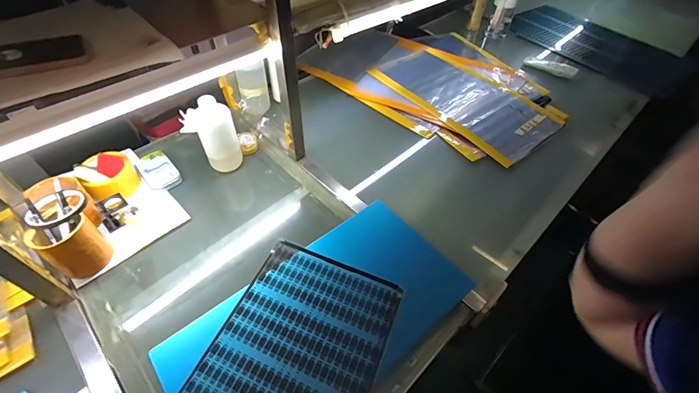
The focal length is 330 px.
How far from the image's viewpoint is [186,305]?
563mm

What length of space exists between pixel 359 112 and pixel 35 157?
64.12 inches

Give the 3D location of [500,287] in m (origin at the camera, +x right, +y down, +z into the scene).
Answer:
(0.294, 0.177, 0.654)

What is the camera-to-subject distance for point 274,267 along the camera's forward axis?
2.036 ft

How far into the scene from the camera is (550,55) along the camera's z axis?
131.3 centimetres

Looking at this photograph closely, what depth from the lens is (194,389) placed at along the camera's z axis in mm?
490

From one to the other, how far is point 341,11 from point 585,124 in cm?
80.5

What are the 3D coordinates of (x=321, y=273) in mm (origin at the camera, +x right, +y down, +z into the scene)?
(-51, 141, 616)

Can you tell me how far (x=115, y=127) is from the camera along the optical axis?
1795 mm

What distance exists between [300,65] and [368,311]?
867 mm

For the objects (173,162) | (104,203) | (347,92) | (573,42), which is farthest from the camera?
(573,42)

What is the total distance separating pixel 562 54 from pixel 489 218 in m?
0.870

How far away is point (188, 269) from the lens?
621 millimetres

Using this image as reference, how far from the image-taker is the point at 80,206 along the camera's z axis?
1.897 feet

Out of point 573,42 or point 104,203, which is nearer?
point 104,203

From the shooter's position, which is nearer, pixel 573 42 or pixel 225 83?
pixel 225 83

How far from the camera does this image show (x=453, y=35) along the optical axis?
1.345m

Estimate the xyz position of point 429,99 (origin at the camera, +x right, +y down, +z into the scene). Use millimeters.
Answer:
(241, -291, 1009)

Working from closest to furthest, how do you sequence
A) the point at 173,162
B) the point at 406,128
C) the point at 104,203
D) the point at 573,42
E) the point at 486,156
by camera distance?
1. the point at 104,203
2. the point at 173,162
3. the point at 486,156
4. the point at 406,128
5. the point at 573,42

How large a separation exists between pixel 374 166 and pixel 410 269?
0.477 meters

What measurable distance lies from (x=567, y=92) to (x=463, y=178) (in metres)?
0.645

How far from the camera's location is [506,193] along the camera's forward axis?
0.844 meters
